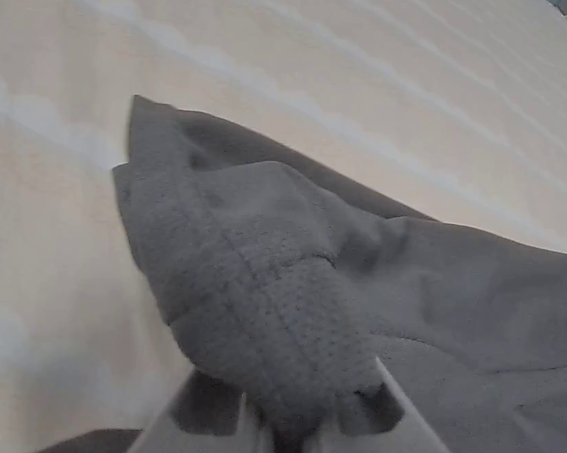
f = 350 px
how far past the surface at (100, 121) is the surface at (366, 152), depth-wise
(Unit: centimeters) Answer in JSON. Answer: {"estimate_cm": 6.6}
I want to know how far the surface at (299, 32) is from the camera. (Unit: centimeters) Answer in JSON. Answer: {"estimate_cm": 21.1}
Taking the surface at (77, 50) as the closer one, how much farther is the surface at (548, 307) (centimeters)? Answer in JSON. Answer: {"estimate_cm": 9.0}
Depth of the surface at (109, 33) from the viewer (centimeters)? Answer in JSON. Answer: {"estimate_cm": 14.7}
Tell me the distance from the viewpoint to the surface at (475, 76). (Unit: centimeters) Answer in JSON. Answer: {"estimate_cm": 31.2}
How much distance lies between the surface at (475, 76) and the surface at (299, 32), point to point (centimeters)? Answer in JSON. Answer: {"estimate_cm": 21.4}
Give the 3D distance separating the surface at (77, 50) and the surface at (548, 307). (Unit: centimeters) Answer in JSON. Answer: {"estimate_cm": 33.5}
